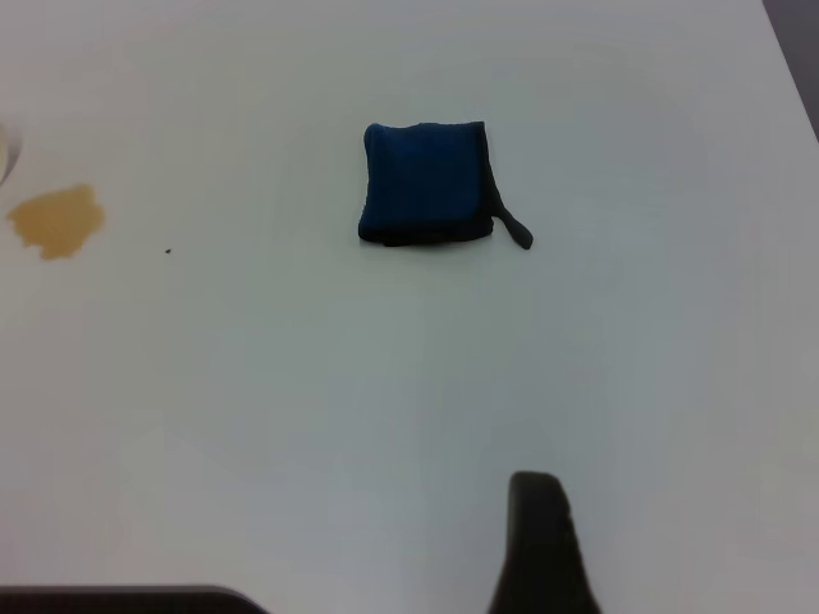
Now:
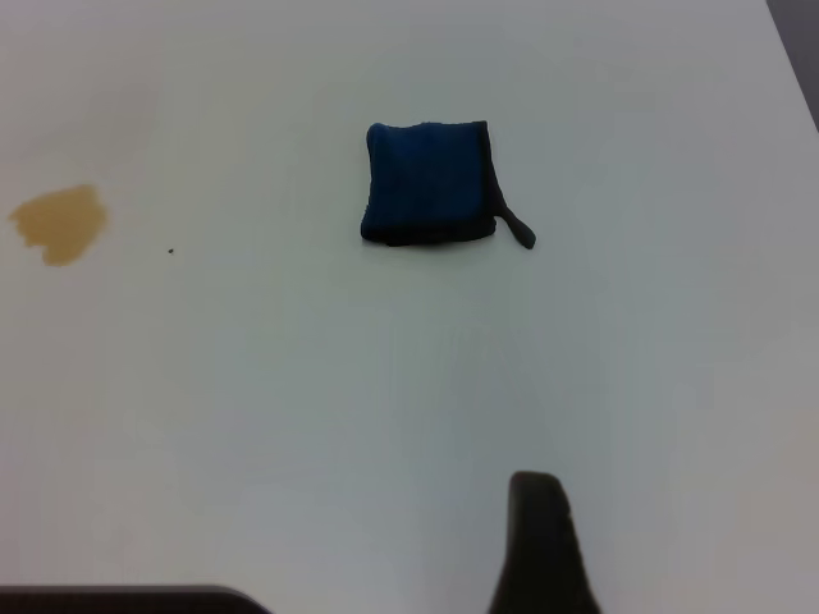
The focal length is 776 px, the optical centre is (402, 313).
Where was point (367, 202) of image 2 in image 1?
[365, 203]
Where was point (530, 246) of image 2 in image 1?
[527, 246]
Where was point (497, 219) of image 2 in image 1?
[494, 219]
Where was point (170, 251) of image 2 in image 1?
[168, 251]
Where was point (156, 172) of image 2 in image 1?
[153, 171]
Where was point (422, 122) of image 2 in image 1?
[420, 122]
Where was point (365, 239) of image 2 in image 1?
[362, 239]
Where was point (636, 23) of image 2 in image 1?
[633, 25]
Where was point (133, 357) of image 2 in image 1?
[130, 356]
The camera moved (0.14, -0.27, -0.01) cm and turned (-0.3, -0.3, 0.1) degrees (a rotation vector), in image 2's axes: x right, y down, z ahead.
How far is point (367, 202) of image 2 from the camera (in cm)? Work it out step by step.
Match in image 1: (365, 203)
Lens distortion: small
With the camera's turn undone = (365, 203) rotated by (0.3, 0.3, -0.1) degrees = (369, 199)
Shift in y = 199 - 202 = -3 px, too small to triangulate
Depth by eye ≈ 59.6 cm
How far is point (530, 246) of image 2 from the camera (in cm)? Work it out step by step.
Match in image 1: (527, 246)
Lens distortion: small
With the camera's turn undone = (527, 246) rotated by (0.3, 0.3, -0.1) degrees = (531, 242)
Shift in y = 242 - 246 = -4 px, too small to triangulate
Depth by eye ≈ 58.3 cm
